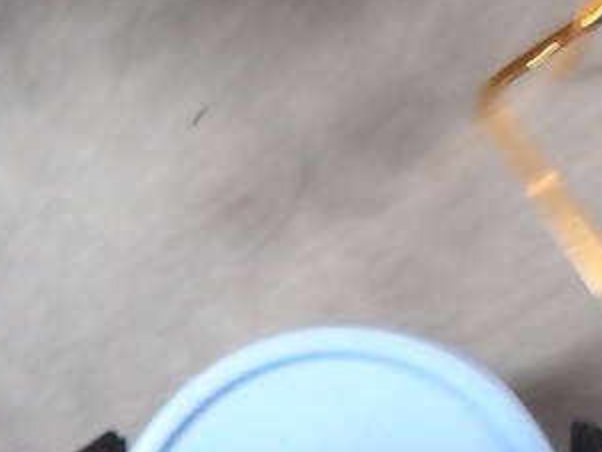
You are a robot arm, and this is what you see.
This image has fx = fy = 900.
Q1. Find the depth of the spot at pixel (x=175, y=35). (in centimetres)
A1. Around 39.1 centimetres.

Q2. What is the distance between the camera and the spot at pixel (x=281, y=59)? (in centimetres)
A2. Around 38.0 centimetres.

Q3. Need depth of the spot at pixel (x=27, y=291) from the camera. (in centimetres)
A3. Around 37.2 centimetres.

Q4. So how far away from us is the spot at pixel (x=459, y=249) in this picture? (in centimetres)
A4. Around 34.6 centimetres.

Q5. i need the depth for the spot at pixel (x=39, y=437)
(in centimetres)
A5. Around 35.5 centimetres.

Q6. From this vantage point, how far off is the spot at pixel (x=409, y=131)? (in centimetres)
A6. Around 36.2 centimetres.

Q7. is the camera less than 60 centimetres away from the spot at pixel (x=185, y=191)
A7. Yes.

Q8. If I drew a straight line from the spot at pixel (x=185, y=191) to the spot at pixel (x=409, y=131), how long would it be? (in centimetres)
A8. Around 9.5 centimetres.

